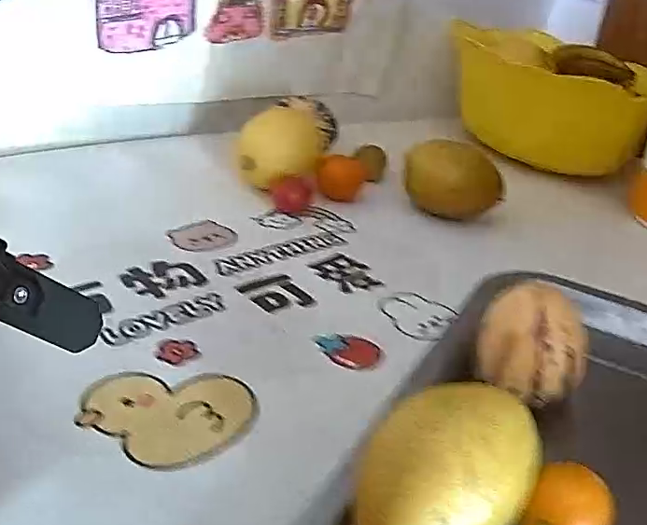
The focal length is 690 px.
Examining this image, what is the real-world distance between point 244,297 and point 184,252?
0.178ft

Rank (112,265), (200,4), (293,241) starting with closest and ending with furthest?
(112,265) → (293,241) → (200,4)

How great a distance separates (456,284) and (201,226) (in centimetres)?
15.1

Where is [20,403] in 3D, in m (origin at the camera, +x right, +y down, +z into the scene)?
(-0.122, 0.051, 0.256)

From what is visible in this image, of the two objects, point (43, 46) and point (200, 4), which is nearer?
point (43, 46)

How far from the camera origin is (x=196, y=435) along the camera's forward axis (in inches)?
10.07

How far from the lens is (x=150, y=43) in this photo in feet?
1.521

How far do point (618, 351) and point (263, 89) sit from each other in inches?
13.20

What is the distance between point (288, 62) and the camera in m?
0.542

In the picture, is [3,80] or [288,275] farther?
[3,80]

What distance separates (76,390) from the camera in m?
0.268

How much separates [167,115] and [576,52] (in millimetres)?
365

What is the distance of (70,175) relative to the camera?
1.402ft

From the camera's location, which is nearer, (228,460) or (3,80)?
(228,460)

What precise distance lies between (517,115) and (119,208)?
0.323 metres

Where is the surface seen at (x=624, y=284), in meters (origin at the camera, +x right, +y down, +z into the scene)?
(0.195, 0.010, 0.428)

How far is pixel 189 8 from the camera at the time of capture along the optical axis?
46.7 centimetres

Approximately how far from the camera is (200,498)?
228mm

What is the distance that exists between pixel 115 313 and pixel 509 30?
0.541 meters

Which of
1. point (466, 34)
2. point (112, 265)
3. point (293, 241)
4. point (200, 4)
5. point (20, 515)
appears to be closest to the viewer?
point (20, 515)

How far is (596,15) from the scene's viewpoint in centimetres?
67.1

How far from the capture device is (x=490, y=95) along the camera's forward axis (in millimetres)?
563

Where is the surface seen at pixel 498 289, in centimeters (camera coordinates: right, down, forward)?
(9.4, 1.4, 37.0)
